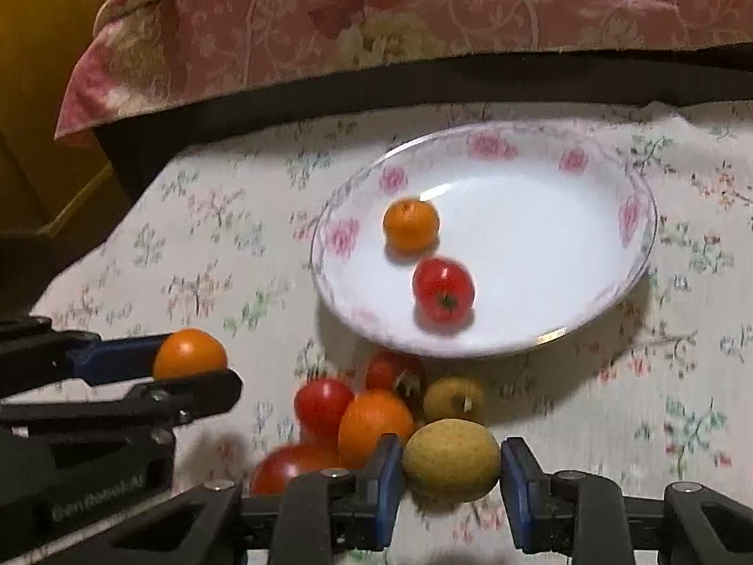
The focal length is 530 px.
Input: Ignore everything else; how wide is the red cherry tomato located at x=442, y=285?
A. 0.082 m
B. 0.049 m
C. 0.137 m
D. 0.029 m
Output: D
